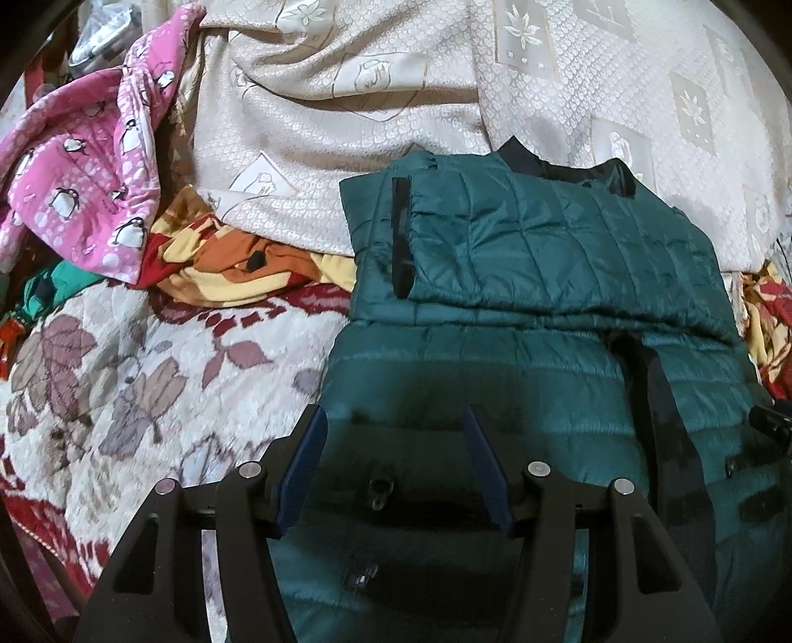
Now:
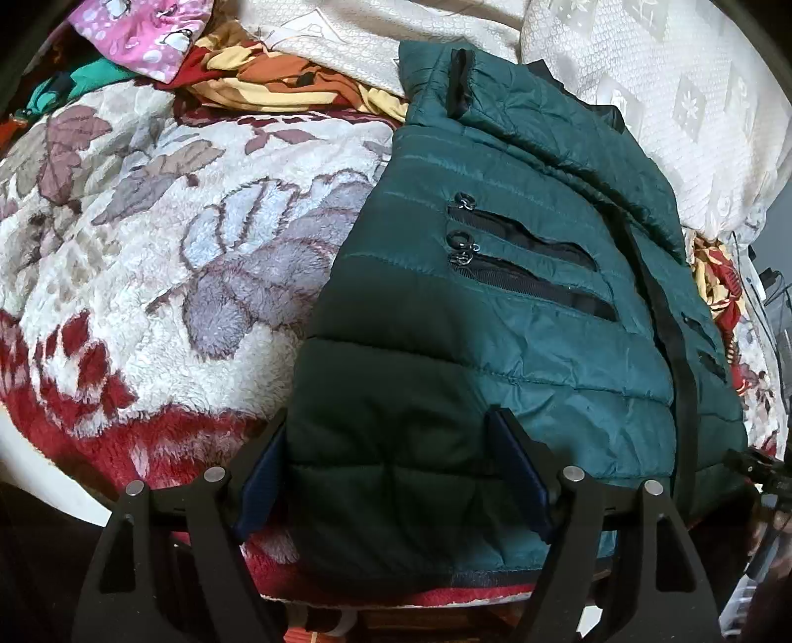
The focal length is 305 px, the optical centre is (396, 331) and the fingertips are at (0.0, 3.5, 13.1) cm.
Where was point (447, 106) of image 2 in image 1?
[394, 279]
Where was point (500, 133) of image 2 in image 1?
[462, 304]
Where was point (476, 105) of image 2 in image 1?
[421, 275]
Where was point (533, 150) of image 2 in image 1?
[513, 308]
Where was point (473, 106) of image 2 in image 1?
[418, 278]
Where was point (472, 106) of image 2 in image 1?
[417, 277]
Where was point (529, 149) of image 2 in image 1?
[507, 308]
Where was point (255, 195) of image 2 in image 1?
[201, 464]
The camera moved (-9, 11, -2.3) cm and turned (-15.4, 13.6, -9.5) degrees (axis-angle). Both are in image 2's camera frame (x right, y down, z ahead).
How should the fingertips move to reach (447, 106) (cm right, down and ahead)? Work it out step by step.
Same point in image 1: (394, 279)
Lens distortion: too large to triangulate
Estimated depth ≈ 22.4 cm
Right of the camera ≈ 4.8 cm
Down from the camera ≈ -21.0 cm
Offset = (right, down, depth) - fingertips = (4.8, -21.0, 22.4) - (0.0, 3.5, 13.1) = (4.8, -24.5, 9.3) cm
Between the fingers? no
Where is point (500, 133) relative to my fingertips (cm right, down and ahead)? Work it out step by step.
Same point in image 1: (462, 304)
Lens distortion: too large to triangulate
Estimated depth ≈ 22.3 cm
Right of the camera ≈ 9.5 cm
Down from the camera ≈ -18.0 cm
Offset = (right, down, depth) - fingertips = (9.5, -18.0, 22.3) - (0.0, 3.5, 13.1) = (9.5, -21.5, 9.2) cm
Between the fingers? no
